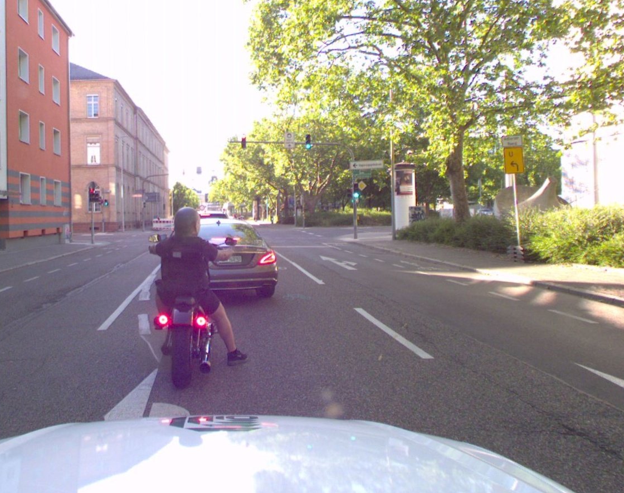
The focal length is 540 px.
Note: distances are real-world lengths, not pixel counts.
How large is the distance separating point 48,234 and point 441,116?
19290 millimetres

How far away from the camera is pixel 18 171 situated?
21309 mm

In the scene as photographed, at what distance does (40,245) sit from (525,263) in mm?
20736

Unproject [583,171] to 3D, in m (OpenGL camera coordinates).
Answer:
(15.52, 4.57, -35.76)

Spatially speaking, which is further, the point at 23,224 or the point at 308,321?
the point at 23,224

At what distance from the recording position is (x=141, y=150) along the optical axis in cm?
6109

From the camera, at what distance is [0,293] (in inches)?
404

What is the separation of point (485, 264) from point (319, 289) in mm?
6755

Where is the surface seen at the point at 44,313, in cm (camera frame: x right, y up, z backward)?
(-437, -109, -821)

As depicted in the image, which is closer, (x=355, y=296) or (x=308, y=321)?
(x=308, y=321)

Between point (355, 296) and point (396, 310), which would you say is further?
point (355, 296)

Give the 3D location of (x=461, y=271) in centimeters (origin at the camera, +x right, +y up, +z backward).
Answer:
(365, -58, -1506)

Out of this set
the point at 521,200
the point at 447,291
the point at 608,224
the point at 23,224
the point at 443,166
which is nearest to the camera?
the point at 447,291

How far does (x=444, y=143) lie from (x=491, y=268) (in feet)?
30.4

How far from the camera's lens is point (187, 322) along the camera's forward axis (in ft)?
14.6

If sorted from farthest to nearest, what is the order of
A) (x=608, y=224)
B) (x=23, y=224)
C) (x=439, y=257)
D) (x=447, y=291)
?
(x=23, y=224)
(x=439, y=257)
(x=608, y=224)
(x=447, y=291)

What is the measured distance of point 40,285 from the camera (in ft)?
37.9

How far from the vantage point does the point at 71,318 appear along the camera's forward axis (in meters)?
7.70

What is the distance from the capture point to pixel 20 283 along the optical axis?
39.0ft

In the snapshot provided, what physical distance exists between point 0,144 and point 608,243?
792 inches

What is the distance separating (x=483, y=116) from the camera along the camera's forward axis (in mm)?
24743

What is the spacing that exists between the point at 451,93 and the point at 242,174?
59796 mm

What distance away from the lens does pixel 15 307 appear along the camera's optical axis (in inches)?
344
